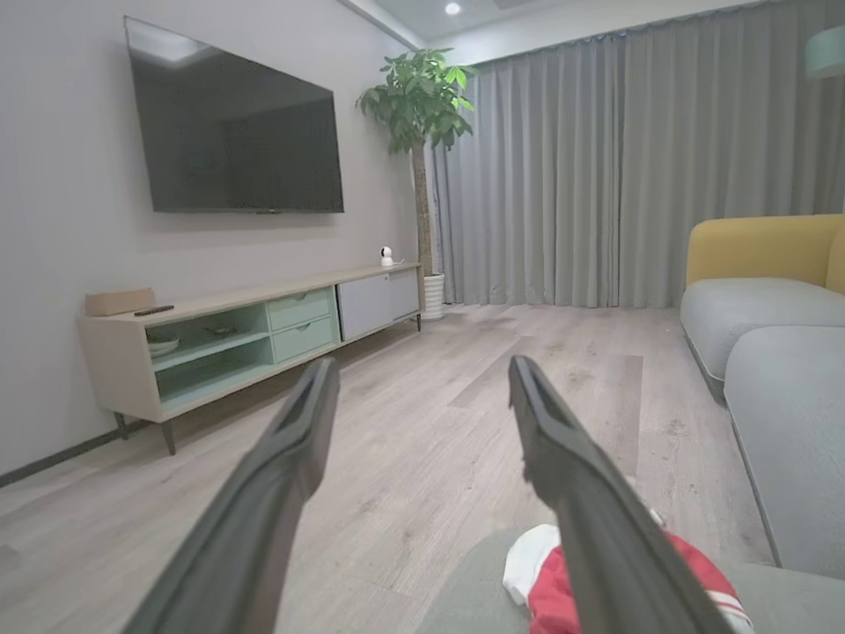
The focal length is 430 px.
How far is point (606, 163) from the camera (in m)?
3.352
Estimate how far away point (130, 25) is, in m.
1.566
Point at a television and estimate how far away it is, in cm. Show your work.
Pixel: (238, 130)
Opposite edges: (234, 55), (234, 211)
Apparent size = 211 - 55 = 156 px
Physical size ≈ 73.3 cm
Distance from the camera = focal length * physical size / apparent size = 430 * 73.3 / 156 = 202.0 cm
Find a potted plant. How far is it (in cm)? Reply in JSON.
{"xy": [415, 102], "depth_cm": 298.1}
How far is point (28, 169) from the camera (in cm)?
140.3
